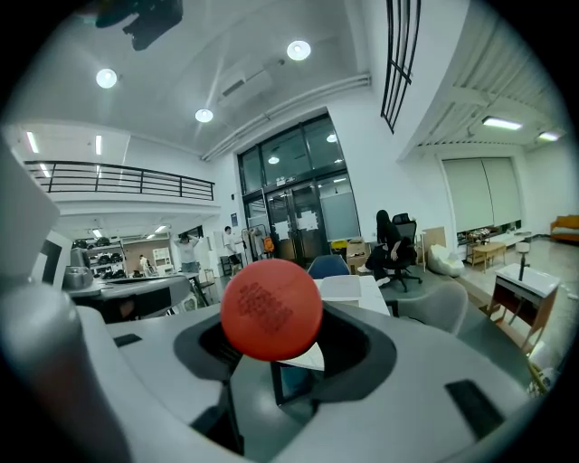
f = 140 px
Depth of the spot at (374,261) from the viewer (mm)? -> The camera is 1949mm from the spot at (374,261).
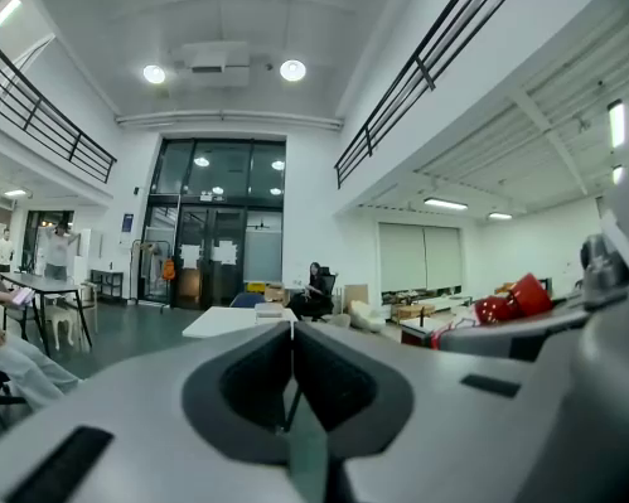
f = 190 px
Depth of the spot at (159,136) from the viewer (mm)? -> The camera is 3451mm from the spot at (159,136).
